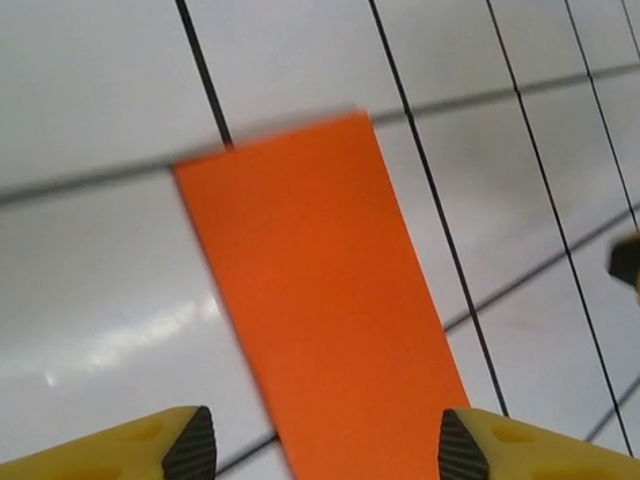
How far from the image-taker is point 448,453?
0.09 m

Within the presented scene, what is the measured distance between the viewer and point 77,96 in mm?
163

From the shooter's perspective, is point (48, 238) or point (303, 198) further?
point (303, 198)

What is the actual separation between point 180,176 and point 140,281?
0.04 m

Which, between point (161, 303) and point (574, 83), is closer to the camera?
point (161, 303)

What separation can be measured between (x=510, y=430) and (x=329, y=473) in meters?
0.13

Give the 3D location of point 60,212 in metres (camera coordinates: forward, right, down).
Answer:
(0.155, -0.076, -0.008)

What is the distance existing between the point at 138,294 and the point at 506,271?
191 mm

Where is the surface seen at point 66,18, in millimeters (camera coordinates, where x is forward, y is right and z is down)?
(165, -79, -69)

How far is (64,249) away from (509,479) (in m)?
0.13

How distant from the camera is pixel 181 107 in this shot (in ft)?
0.60

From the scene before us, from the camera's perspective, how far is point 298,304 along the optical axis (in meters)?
0.20

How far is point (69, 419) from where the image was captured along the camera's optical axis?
0.15 m

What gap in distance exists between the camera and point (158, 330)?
0.17 meters

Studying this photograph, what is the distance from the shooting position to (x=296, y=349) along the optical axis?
0.640 ft

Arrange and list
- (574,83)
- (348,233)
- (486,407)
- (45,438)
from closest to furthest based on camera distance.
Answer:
(45,438)
(348,233)
(486,407)
(574,83)

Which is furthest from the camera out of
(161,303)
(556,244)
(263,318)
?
(556,244)

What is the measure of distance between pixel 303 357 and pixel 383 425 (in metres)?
0.05

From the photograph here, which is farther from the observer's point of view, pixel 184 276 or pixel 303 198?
pixel 303 198

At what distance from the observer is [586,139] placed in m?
0.36

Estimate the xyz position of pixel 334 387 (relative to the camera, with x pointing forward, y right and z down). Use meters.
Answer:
(0.202, 0.006, 0.056)

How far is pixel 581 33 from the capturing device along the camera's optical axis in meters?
0.38

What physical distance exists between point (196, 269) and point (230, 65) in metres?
0.08
